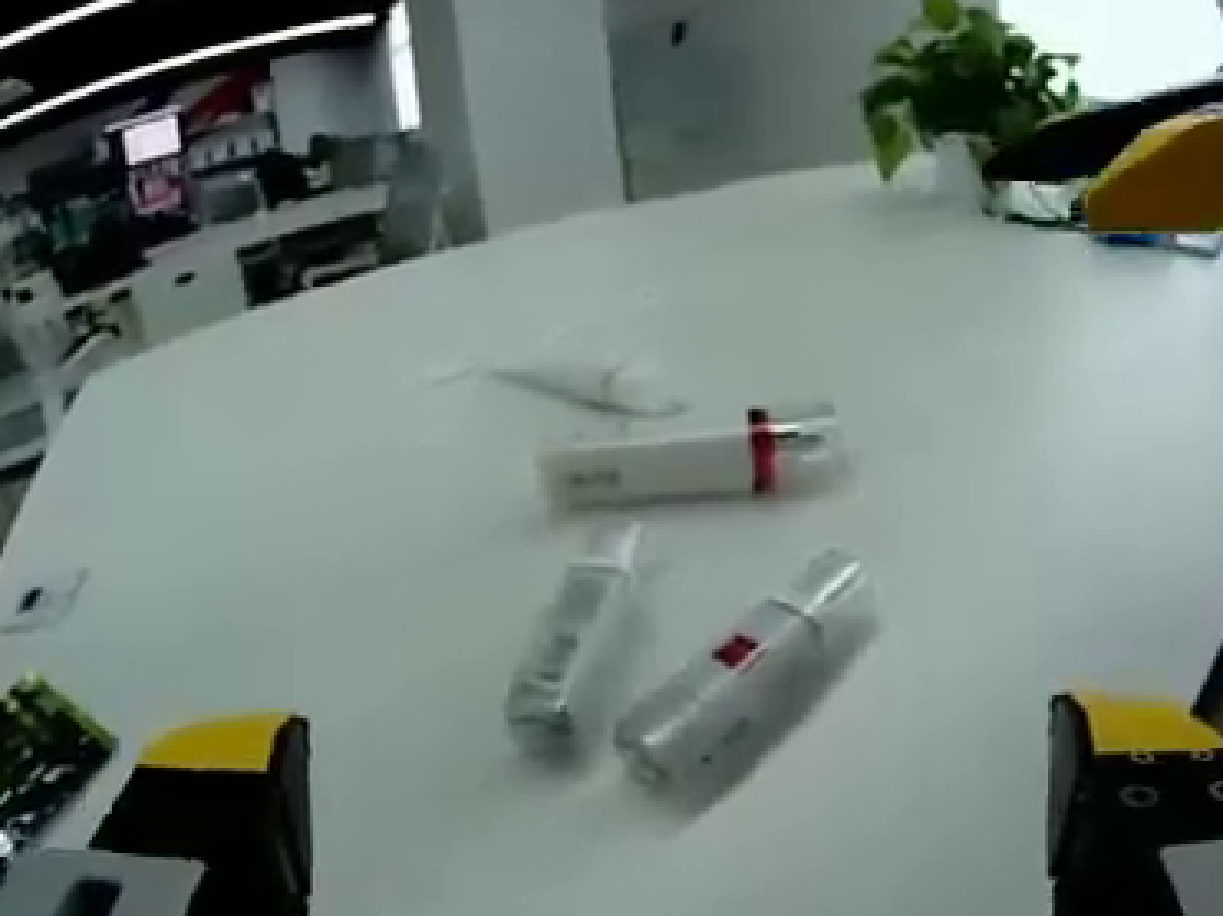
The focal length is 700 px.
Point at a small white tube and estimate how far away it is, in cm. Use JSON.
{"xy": [786, 449], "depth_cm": 37.7}
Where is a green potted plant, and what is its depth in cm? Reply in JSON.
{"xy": [964, 80], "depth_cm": 94.7}
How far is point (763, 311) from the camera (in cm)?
66.4
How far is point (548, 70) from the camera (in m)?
2.742
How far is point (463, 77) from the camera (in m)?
2.524
